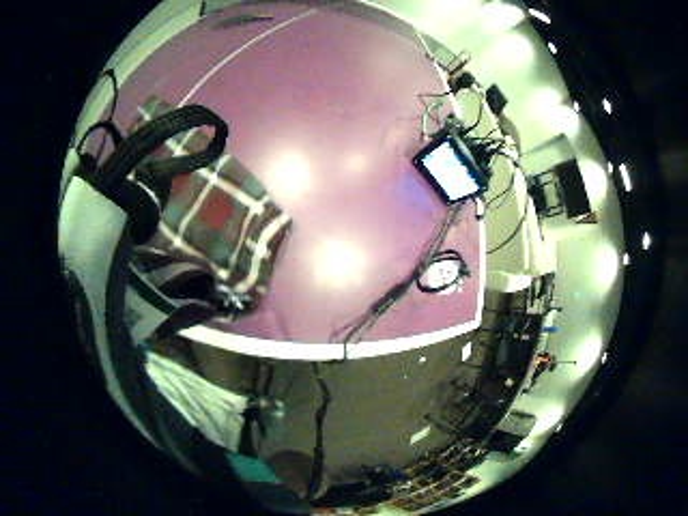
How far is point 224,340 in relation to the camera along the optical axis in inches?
5.54

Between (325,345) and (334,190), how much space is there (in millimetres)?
203

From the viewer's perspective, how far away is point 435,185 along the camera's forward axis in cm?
28.7

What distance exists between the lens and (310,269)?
0.193 m

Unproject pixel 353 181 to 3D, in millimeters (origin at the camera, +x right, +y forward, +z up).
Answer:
(9, 237, 79)

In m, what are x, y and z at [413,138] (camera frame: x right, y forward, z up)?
(0.144, 0.313, 0.209)

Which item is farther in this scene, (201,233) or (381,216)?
(381,216)

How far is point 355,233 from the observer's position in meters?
0.223

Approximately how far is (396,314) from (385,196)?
7.07 inches

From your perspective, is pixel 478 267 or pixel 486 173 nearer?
pixel 486 173

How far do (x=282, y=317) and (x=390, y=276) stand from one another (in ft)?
0.496

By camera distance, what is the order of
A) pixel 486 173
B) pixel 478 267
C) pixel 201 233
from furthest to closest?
pixel 478 267 > pixel 486 173 > pixel 201 233

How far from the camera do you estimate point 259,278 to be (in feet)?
0.549

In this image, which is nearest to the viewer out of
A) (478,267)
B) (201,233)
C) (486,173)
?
(201,233)

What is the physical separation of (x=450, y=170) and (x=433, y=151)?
44 mm

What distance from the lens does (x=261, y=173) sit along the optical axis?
0.193 m

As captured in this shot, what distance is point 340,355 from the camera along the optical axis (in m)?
0.184

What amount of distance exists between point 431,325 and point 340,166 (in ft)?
0.975

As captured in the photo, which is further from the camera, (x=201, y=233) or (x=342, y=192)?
(x=342, y=192)

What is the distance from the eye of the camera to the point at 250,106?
0.663 ft

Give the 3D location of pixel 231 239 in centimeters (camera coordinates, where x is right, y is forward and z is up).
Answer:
(-13.0, 16.2, -0.5)

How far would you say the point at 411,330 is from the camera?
0.744 ft

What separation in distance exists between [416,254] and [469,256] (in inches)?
6.48
